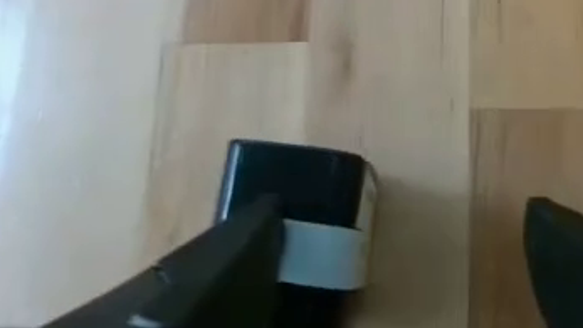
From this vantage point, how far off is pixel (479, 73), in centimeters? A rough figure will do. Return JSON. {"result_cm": 14}
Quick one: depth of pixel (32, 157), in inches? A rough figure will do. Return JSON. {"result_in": 7}
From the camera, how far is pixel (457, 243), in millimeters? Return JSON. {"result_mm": 135}
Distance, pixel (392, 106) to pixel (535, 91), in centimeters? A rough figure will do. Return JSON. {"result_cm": 4}
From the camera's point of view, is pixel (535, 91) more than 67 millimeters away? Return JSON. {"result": true}
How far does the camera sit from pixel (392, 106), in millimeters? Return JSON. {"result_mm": 144}
